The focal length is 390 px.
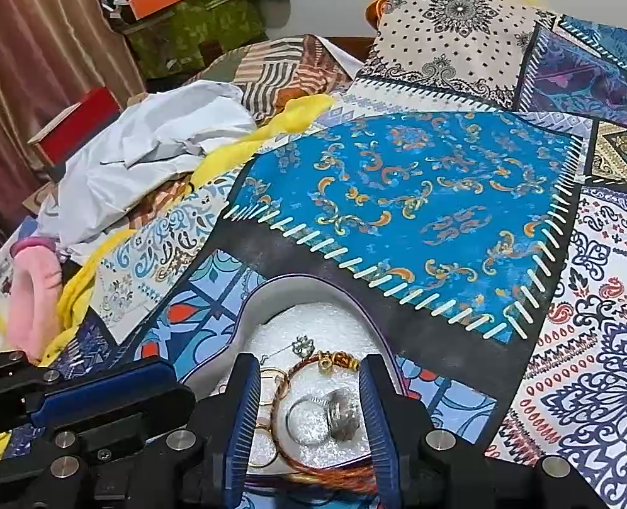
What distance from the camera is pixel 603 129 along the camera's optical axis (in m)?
0.290

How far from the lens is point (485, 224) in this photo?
0.219 m

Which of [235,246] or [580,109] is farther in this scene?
[580,109]

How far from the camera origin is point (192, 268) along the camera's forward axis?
24.7cm

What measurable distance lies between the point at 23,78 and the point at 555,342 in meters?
1.870

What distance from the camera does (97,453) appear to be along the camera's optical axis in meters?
0.094

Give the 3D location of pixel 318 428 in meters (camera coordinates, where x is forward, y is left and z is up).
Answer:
(0.144, -0.002, -0.069)

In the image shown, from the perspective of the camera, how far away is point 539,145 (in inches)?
11.69

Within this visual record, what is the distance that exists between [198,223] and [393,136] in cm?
16.2

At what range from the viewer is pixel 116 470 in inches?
2.59

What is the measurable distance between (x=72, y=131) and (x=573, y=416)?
119.5 cm

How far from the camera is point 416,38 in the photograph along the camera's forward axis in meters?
0.468

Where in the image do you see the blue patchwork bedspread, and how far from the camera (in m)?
(412, 183), 0.257 m

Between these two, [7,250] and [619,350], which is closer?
[619,350]

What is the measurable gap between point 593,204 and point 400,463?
223 mm

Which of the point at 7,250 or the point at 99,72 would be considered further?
the point at 99,72

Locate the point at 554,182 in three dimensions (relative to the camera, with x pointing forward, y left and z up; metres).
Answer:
(0.231, -0.168, 0.052)

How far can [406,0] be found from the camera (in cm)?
48.0
